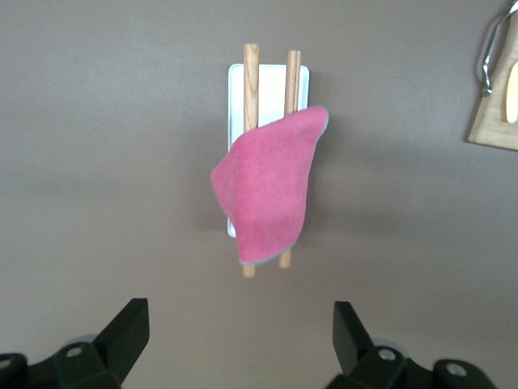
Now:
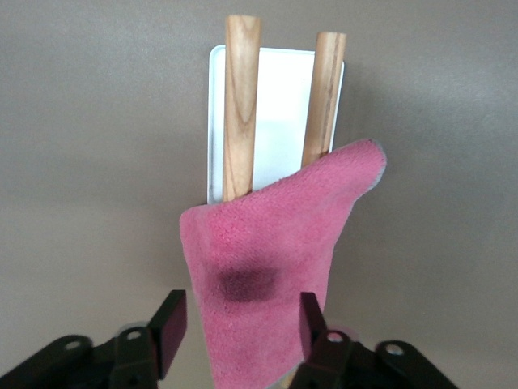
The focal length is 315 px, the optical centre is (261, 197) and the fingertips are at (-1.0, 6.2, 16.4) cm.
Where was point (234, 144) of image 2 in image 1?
[249, 102]
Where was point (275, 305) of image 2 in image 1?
[273, 195]
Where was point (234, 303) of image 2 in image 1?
[251, 188]
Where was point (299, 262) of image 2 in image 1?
[285, 170]
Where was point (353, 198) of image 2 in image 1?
[314, 139]
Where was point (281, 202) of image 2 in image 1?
[272, 131]
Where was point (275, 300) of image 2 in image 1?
[273, 192]
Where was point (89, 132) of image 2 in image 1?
[151, 121]
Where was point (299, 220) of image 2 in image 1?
[283, 144]
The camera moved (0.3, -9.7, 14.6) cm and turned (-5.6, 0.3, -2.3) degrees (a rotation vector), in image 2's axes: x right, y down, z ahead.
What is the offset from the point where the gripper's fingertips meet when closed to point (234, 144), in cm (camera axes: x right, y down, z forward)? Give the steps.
Match in image 1: (249, 102)
Lens distortion: small
Without the rotation = (249, 102) rotated by (5.6, -0.3, 2.3) degrees = (251, 67)
Disparity in y = 67 − 144 = -77 px
Pixels from centre = 67 − 197 = -130 px
Depth = (focal length × move down − pixels from centre × move ahead) ÷ disparity = (315 × (-9.7) − (-130) × 14.6) ÷ (-77) = (-3055.5 − (-1898)) ÷ (-77) = -1157.5 ÷ (-77) = 15.0 cm
Right of the camera = (x − centre x) × depth ÷ focal length = (234 − 261) × 15.0 ÷ 315 = -1.3 cm
Down from the camera = (y − centre y) × depth ÷ focal length = (144 − 197) × 15.0 ÷ 315 = -2.5 cm
From the fingertips = (right, down, depth) − fingertips = (-1.3, -2.5, 15.0) − (-1.0, 6.2, 16.4) = (-0.3, -8.7, -1.4) cm
Between the fingers? no
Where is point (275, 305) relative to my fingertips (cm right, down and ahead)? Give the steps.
Match in image 1: (273, 195)
Lens distortion: small
Without the rotation = (273, 195) rotated by (5.6, -0.3, 2.3) degrees = (272, 165)
Disparity in y = 165 − 305 = -140 px
Pixels from centre = 165 − 197 = -32 px
Depth = (focal length × move down − pixels from centre × move ahead) ÷ disparity = (315 × (-9.7) − (-32) × 14.6) ÷ (-140) = (-3055.5 − (-467.2)) ÷ (-140) = -2588.3 ÷ (-140) = 18.5 cm
Right of the camera = (x − centre x) × depth ÷ focal length = (275 − 261) × 18.5 ÷ 315 = 0.8 cm
Down from the camera = (y − centre y) × depth ÷ focal length = (305 − 197) × 18.5 ÷ 315 = 6.3 cm
From the fingertips = (right, down, depth) − fingertips = (0.8, 6.3, 18.5) − (-1.0, 6.2, 16.4) = (1.8, 0.1, 2.1) cm
Between the fingers? no
